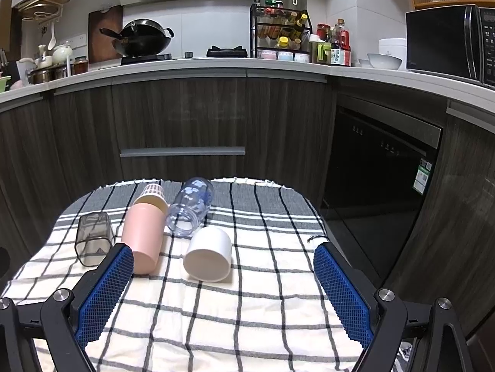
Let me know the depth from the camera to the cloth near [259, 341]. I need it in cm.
From the lens, the cloth near [259, 341] is about 24 centimeters away.
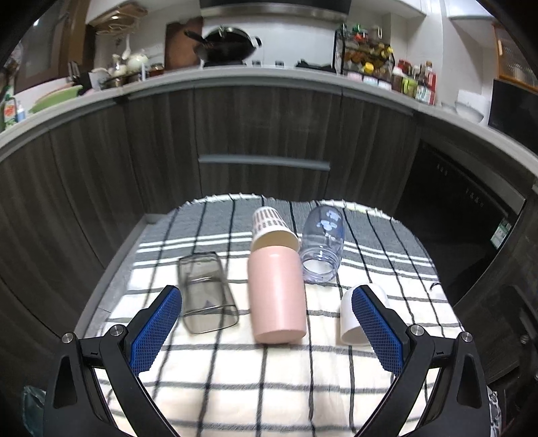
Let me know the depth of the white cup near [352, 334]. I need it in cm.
From the lens, the white cup near [352, 334] is about 20 centimeters away.
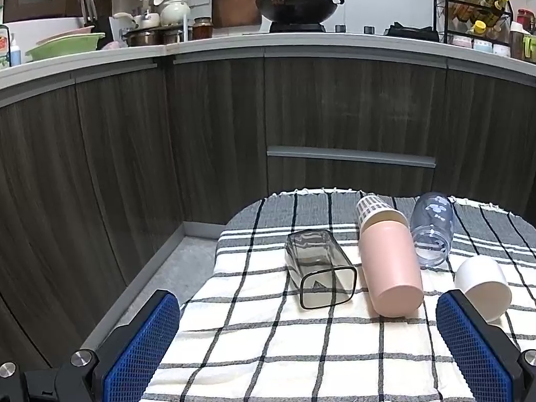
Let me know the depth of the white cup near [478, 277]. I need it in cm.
From the lens, the white cup near [478, 277] is about 31 centimeters away.
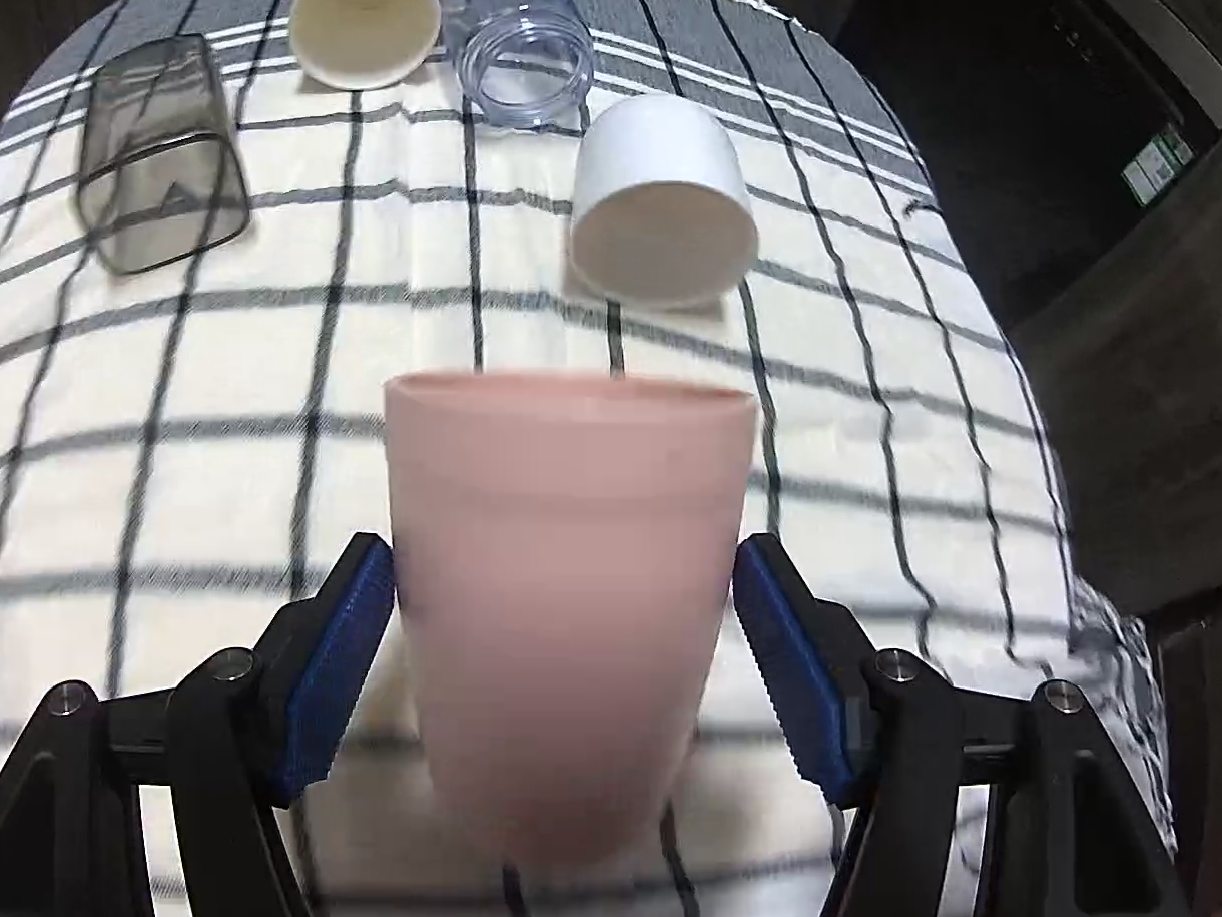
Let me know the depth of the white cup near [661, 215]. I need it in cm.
From the lens, the white cup near [661, 215] is about 20 centimeters away.
